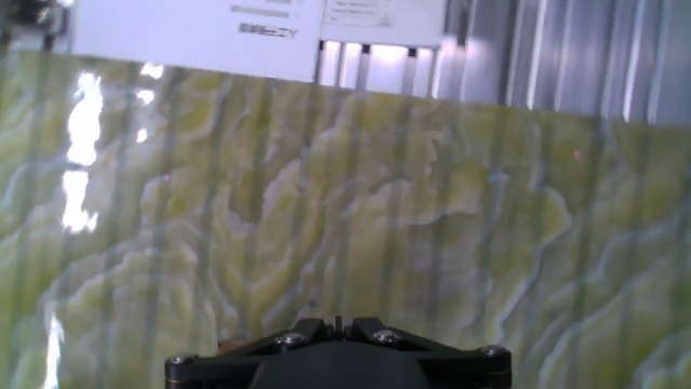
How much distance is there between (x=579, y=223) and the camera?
40.1 cm

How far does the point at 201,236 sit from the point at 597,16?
376 mm

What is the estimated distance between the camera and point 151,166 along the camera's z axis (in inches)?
16.35

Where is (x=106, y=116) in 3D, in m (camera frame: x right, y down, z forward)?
(-0.206, -0.063, 0.417)

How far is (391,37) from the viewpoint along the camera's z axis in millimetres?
408

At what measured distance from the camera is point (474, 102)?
0.405 metres

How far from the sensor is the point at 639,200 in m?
0.399

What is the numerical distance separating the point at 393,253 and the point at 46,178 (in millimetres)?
302

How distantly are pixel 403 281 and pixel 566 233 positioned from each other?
0.139 metres

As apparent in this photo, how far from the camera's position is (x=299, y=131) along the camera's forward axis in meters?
0.410

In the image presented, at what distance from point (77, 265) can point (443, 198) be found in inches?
12.41

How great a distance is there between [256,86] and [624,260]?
0.336m

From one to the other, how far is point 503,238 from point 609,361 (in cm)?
13.1

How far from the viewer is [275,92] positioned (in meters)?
0.411

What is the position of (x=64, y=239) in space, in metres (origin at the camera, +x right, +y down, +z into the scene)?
(-0.243, 0.042, 0.418)

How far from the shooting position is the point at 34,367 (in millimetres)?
418

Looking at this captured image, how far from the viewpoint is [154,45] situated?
41.6cm

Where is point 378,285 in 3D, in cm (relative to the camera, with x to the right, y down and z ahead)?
(2.5, 8.0, 40.7)
